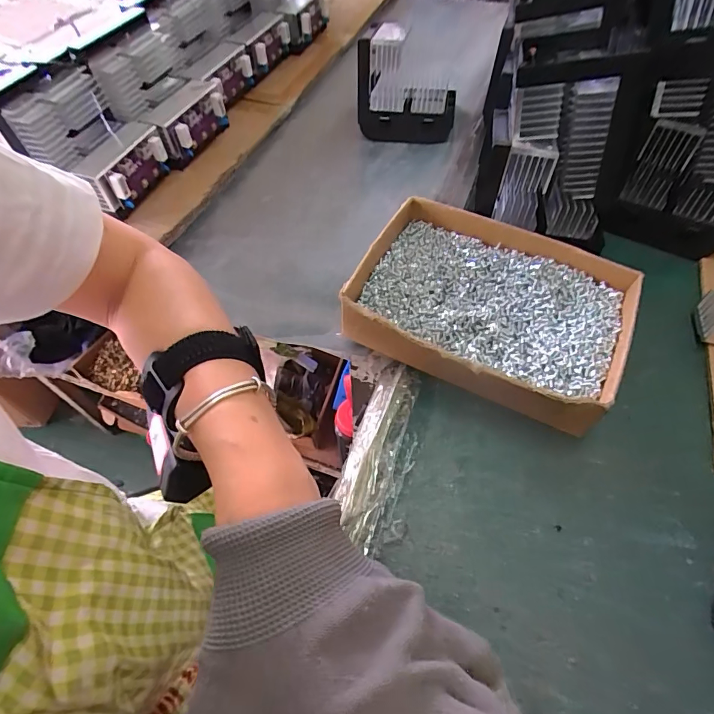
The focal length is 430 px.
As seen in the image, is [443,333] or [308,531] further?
[443,333]

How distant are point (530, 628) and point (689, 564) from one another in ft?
0.370

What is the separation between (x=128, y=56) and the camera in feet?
1.559

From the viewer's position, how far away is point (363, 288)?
1.194ft

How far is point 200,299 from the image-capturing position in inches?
10.50

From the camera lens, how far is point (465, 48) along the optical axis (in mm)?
640

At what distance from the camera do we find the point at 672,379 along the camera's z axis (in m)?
0.351

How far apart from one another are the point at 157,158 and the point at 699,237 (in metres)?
0.555

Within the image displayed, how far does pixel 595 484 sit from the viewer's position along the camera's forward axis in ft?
0.990

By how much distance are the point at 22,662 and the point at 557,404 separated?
293mm

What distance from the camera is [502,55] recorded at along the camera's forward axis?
46.4 centimetres

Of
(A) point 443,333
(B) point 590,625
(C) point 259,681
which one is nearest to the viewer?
(C) point 259,681

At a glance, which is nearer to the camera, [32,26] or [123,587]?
[123,587]

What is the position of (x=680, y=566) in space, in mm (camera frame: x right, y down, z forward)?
(204, 132, 273)

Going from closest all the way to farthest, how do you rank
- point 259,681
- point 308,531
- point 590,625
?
point 259,681
point 308,531
point 590,625

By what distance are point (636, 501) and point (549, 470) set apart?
0.195ft

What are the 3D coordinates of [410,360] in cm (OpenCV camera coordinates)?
(4.2, 0.3, 34.0)

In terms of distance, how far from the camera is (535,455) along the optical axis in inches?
12.29

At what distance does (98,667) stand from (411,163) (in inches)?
20.45

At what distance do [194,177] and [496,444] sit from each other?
0.455 m

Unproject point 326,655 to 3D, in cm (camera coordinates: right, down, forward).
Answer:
(-1.0, 10.1, 14.6)

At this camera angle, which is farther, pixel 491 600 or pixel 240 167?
pixel 240 167

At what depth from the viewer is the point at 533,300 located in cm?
36.0
